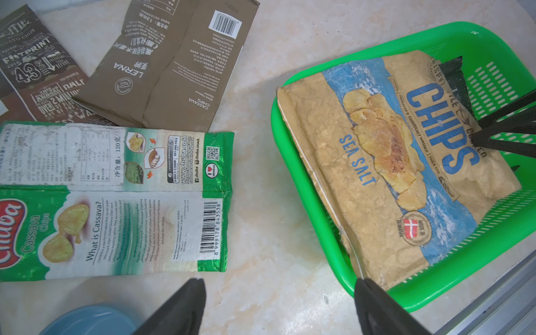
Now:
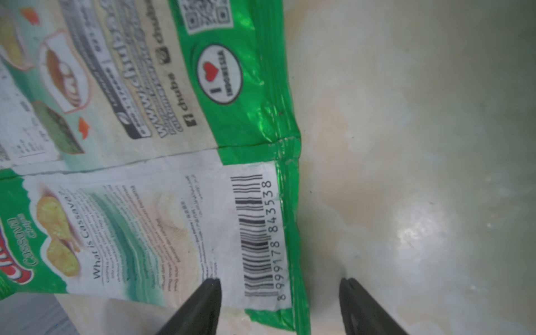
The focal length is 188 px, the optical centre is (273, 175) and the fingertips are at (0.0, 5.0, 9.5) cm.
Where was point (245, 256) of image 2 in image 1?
[203, 234]
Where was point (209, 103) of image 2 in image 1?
[206, 176]
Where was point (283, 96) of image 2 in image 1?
[229, 179]
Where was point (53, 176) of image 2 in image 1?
[103, 192]
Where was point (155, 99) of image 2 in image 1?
[187, 172]
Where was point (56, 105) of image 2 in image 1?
[143, 165]
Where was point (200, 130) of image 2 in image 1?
[198, 184]
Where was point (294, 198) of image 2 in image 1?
[227, 211]
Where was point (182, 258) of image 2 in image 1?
[165, 241]
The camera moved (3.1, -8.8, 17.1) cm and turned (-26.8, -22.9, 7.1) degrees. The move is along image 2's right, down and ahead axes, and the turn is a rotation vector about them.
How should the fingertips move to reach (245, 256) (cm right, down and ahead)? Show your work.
In image 1: (203, 234)
Lens distortion: small
Without the rotation = (203, 234) rotated by (26.8, 22.9, -7.1) degrees = (285, 145)
Parallax in y = 145 - 256 = -111 px
Pixels from centre = 145 - 175 = -30 px
Depth = (focal length * move down - pixels from centre * move ahead) / parallax = (188 * (-8.8) - (-30) * 17.1) / (-111) = (-1654.4 - (-513)) / (-111) = -1141.4 / (-111) = 10.3 cm
Right of the camera: about -1.5 cm
Down from the camera: about 4.2 cm
Offset = (right, down, depth) - fingertips = (-1.5, 4.2, 10.3) - (0.0, 5.0, 9.5) = (-1.5, -0.8, 0.8) cm
Between the fingers? maybe
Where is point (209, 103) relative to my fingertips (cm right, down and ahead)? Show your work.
In image 1: (206, 176)
Lens distortion: small
Without the rotation = (206, 176) rotated by (26.8, 22.9, -7.1) degrees = (277, 88)
Parallax in x = 277 - 209 = 68 px
Pixels from centre = 277 - 273 = 4 px
Depth = (focal length * move right - pixels from centre * move ahead) / parallax = (188 * 3.1 - 4 * 17.1) / 68 = (582.8 - 68.4) / 68 = 514.4 / 68 = 7.6 cm
Right of the camera: about -2.6 cm
Down from the camera: about -2.7 cm
Offset = (right, down, depth) - fingertips = (-2.6, -2.7, 7.6) - (0.0, 5.0, 9.5) = (-2.6, -7.7, -1.9) cm
Between the fingers? no
